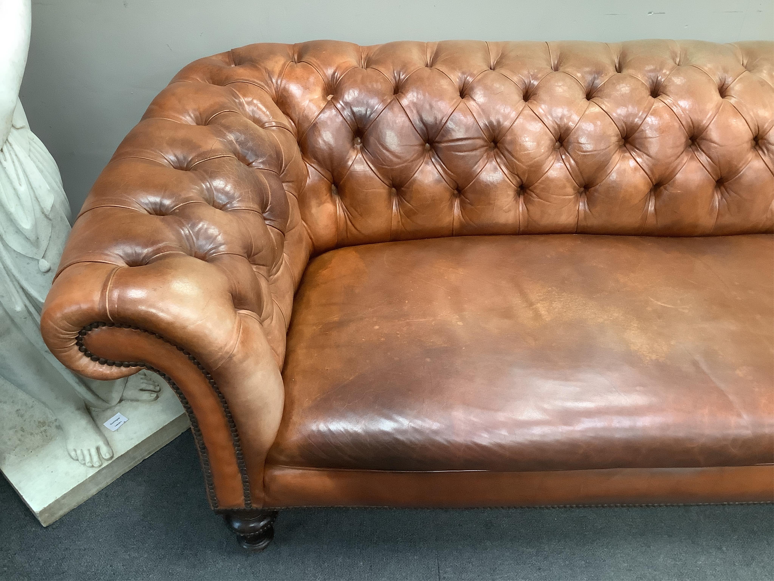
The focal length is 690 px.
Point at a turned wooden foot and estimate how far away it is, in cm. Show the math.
Position in the image: (252, 527)
Edges: (223, 517), (273, 535)
Size in the image = √((273 − 223)² + (535 − 517)²) = 53 px
True size ≈ 10.0 cm
Distance from the camera = focal length × true size / size in the image = 690 × 10.0 / 53 = 130.2 cm
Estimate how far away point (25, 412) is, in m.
1.547
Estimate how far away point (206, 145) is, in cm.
119.4
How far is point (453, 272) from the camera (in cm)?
141.7
